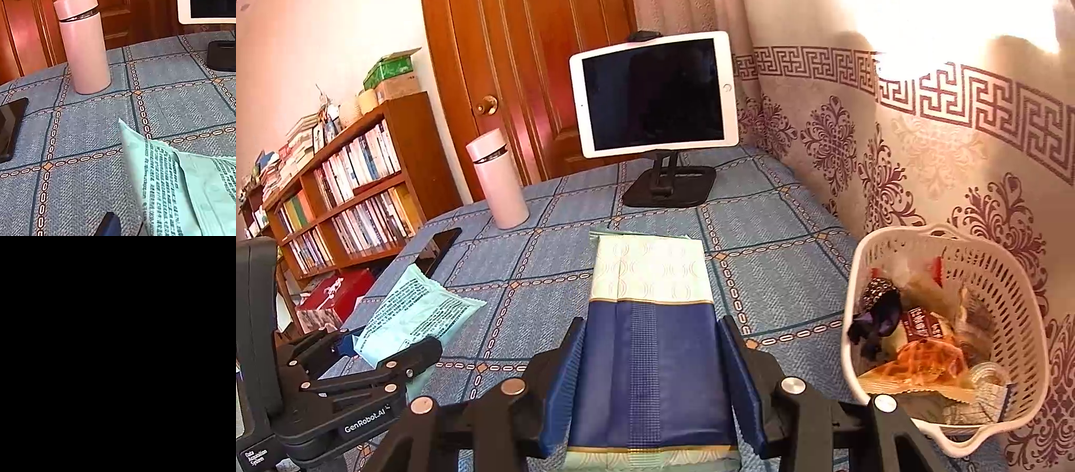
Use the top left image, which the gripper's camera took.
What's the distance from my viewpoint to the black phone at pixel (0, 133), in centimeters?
39.2 centimeters
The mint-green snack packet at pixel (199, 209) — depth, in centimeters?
8.9 centimeters
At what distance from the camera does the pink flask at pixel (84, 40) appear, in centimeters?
39.5 centimeters
